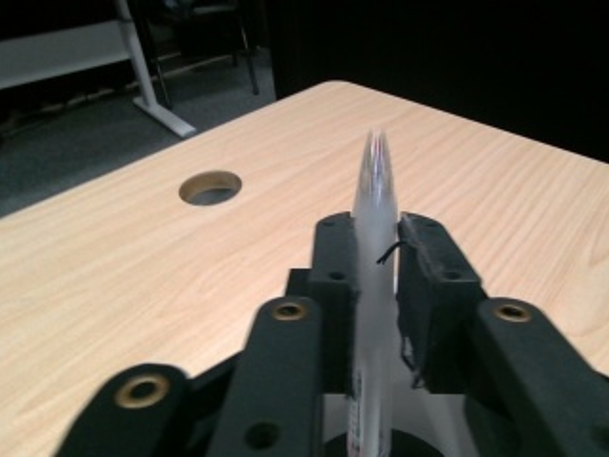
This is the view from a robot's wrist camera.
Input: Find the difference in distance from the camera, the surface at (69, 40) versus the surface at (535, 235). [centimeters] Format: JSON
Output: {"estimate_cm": 142.7}
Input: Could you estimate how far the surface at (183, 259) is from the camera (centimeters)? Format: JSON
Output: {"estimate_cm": 27.8}
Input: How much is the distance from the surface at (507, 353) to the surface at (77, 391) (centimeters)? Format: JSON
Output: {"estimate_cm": 21.4}
